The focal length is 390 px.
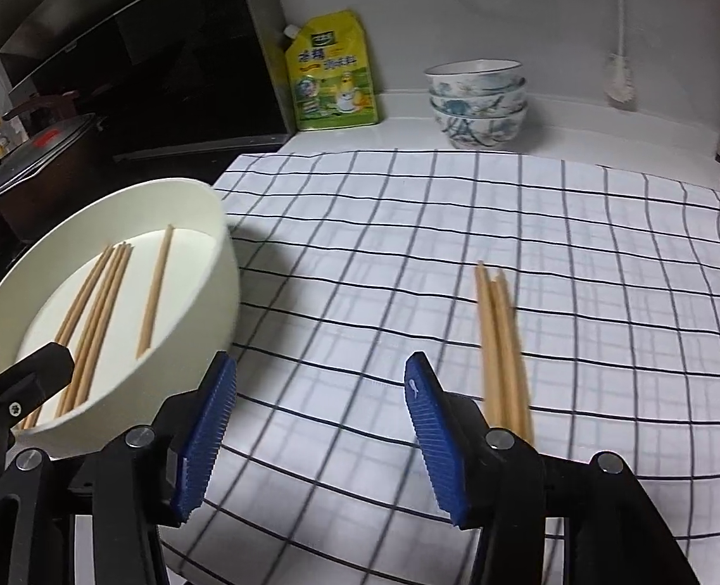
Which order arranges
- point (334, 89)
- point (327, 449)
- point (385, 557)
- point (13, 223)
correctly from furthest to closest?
point (334, 89) > point (13, 223) > point (327, 449) > point (385, 557)

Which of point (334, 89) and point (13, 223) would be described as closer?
point (13, 223)

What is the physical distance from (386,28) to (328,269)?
367mm

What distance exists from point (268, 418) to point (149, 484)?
0.18 m

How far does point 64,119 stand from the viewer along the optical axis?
14.59 inches

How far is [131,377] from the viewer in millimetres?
179

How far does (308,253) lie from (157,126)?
0.49 meters

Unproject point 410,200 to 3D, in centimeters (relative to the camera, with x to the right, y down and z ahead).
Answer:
(5.1, -9.0, 37.6)

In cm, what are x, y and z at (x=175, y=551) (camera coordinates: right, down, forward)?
(-10.2, 15.3, 17.0)

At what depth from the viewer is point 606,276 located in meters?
0.27

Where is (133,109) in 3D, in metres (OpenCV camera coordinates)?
(-0.418, -0.344, 0.581)

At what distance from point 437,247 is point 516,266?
0.230 ft

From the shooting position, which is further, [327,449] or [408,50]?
[408,50]

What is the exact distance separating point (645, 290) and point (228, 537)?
34.2 cm

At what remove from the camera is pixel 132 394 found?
186mm

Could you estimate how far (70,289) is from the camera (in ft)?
1.11

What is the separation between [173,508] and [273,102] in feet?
1.81

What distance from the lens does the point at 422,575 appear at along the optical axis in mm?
160

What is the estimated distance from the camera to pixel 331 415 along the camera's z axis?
236 millimetres

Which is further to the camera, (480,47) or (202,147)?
(202,147)

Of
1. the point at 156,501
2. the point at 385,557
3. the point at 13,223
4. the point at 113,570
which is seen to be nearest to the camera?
the point at 113,570

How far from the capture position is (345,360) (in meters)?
0.26

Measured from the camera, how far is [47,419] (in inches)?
8.82
